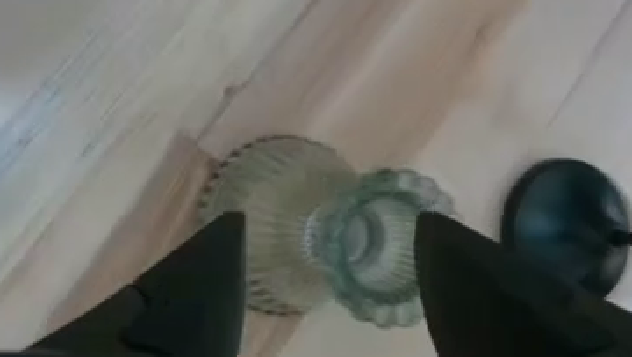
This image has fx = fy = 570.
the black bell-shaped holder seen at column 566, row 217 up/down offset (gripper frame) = down: 5.8 cm
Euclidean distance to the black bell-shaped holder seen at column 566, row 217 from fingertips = 17.4 cm
